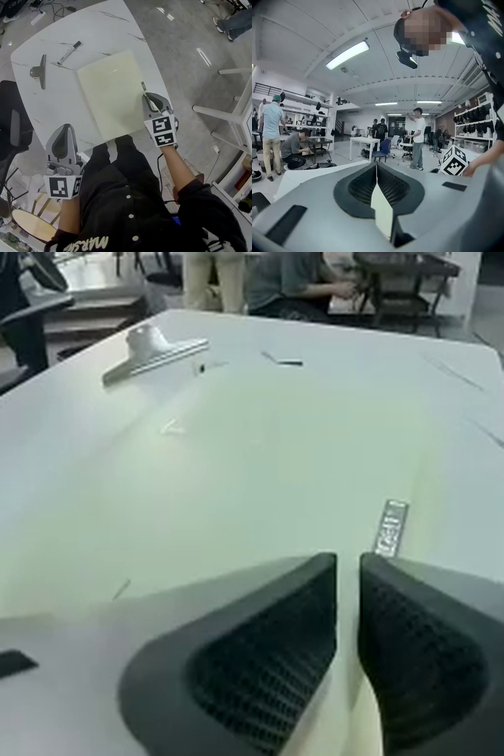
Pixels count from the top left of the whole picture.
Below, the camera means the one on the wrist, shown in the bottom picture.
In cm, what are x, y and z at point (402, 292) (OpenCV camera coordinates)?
(106.9, -154.4, 206.6)

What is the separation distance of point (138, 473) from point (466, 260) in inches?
120.70

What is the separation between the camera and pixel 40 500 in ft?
1.11

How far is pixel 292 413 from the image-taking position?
0.39 m

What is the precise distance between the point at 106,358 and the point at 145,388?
156 mm

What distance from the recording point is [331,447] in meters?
0.34

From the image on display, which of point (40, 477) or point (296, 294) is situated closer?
point (40, 477)

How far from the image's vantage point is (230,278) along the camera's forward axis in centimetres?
176.6

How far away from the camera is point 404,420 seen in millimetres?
356

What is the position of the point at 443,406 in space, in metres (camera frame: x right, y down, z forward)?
(0.229, -0.109, 0.365)

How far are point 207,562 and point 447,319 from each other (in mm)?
3220

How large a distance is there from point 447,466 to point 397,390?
0.15m

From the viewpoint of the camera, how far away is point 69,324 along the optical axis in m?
2.79

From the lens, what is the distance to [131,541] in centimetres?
29.0

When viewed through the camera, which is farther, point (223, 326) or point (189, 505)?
point (223, 326)

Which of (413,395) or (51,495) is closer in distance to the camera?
(51,495)

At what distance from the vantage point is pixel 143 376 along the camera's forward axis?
1.626ft
